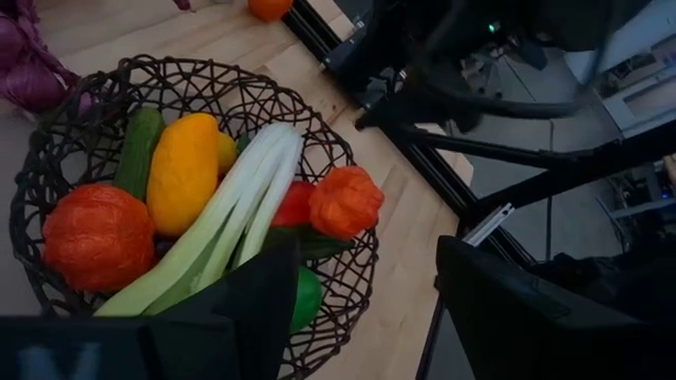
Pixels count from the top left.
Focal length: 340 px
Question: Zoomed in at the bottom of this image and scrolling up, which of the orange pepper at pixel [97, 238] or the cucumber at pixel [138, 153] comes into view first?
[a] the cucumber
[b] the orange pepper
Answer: b

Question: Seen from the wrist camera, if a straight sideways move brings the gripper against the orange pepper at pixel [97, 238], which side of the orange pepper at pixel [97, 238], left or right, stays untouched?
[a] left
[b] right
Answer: a

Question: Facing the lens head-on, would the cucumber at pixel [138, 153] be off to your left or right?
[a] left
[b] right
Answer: b

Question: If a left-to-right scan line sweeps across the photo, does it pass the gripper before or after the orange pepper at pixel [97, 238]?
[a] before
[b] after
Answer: b

